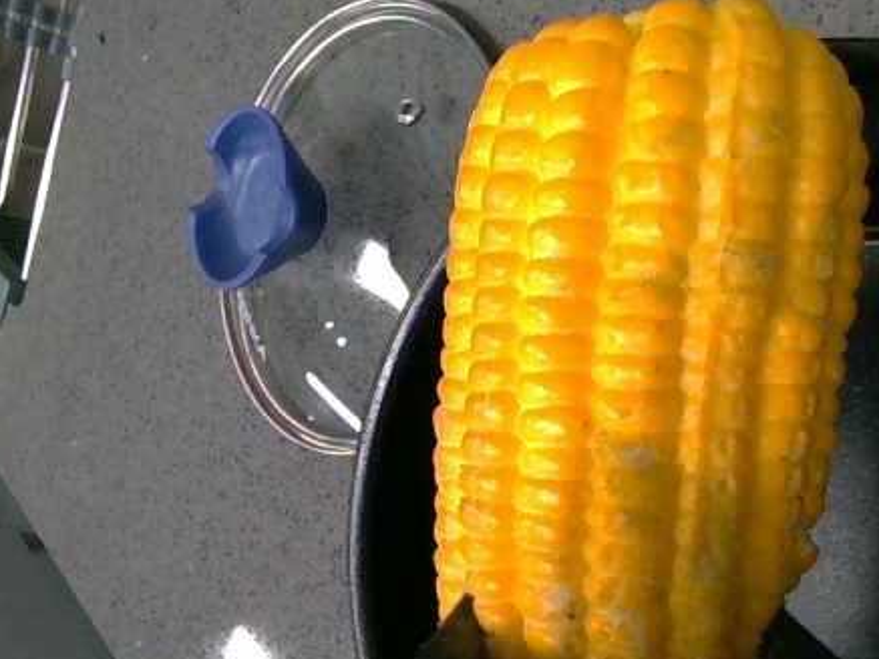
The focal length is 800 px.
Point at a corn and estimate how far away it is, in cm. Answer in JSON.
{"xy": [654, 270], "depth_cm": 8.3}
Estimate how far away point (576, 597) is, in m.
0.085
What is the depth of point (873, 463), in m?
0.187
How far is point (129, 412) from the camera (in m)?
0.423
